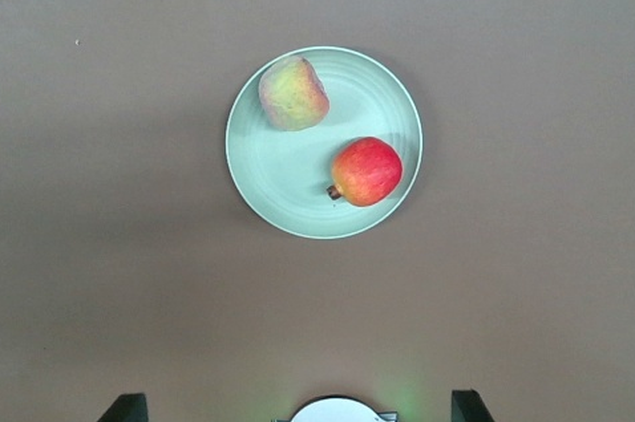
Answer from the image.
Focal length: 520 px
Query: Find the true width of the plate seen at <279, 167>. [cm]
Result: I'd put it at 22.4cm.
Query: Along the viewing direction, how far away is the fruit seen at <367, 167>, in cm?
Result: Estimated at 54.4cm.
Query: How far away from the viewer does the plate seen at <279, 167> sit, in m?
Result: The depth is 0.614m.
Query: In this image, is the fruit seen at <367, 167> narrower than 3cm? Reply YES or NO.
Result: NO.
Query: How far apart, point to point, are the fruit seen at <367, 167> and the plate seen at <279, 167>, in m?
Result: Just about 0.122m.
